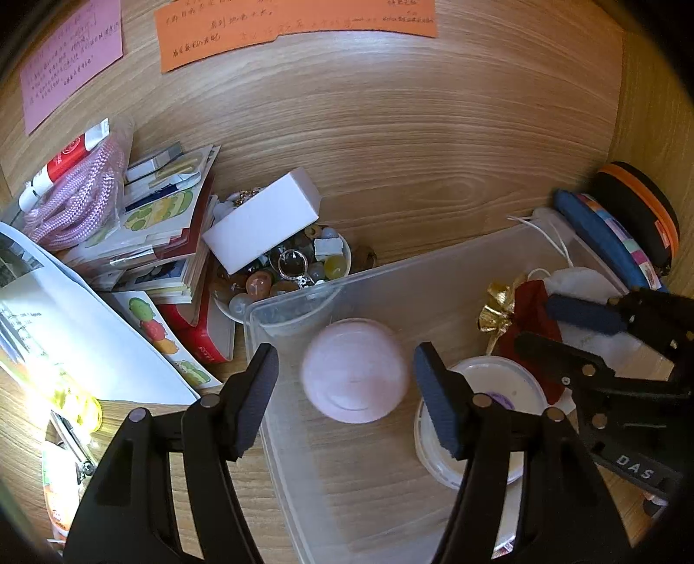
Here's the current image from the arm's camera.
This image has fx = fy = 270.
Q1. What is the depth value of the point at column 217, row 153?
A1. 16.1 centimetres

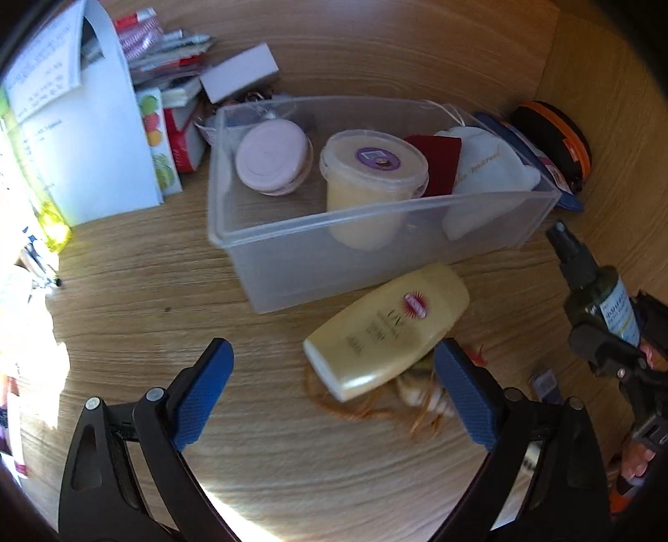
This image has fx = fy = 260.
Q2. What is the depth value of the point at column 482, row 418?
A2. 6.0 centimetres

